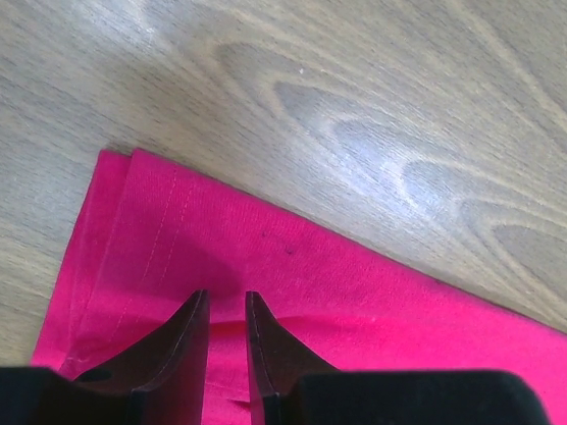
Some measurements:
Query: my fingertips and the red cloth at column 162, row 233: how far apart? Use a full sentence.
Result: The distance from the fingertips to the red cloth at column 162, row 233 is 36 millimeters.
